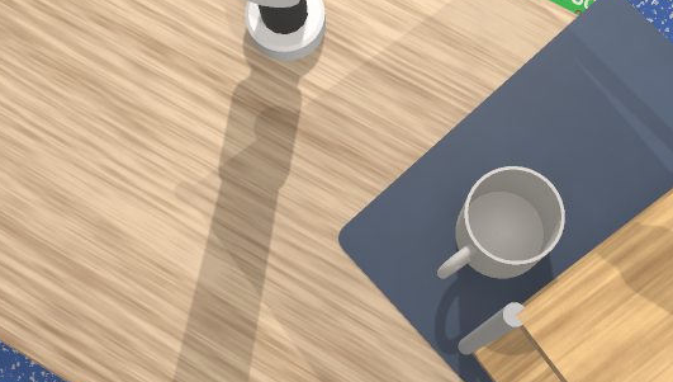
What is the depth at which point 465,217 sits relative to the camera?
0.876 meters

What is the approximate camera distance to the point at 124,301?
96.9 cm

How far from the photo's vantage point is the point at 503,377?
923 millimetres

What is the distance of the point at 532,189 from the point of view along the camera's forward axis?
3.039 feet

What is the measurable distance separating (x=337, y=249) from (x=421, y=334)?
0.115m

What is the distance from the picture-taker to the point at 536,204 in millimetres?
955

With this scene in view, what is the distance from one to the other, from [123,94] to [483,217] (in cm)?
38.4

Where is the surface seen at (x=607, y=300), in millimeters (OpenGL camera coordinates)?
(171, -69, -628)

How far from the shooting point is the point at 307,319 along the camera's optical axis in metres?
0.960

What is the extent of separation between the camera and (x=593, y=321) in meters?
0.626

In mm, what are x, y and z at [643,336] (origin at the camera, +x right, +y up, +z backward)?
(191, -91, -623)

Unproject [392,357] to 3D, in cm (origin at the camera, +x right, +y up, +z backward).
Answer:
(5.3, -15.8, -95.0)

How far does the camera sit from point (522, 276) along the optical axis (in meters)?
0.960

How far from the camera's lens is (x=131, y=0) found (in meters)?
1.036
